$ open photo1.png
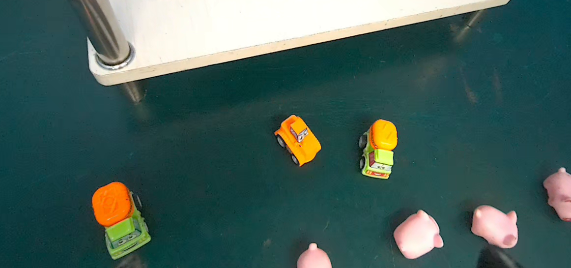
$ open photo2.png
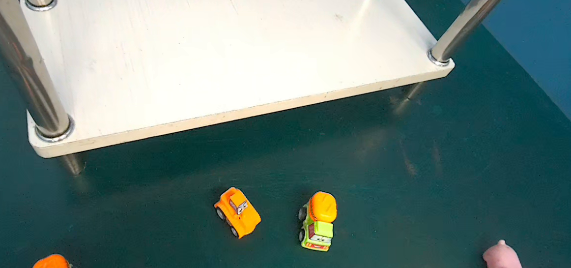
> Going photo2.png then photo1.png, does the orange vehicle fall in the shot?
No
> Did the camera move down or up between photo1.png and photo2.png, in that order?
Up
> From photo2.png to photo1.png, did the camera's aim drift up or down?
Down
